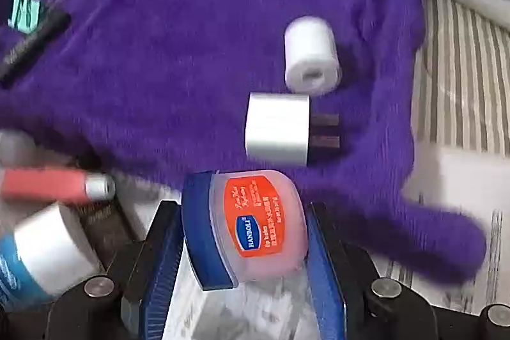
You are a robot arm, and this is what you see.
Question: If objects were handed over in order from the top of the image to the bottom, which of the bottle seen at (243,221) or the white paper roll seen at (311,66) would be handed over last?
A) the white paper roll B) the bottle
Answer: B)

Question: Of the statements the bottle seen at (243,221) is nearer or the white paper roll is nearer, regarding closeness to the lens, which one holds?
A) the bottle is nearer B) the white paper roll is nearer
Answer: A)

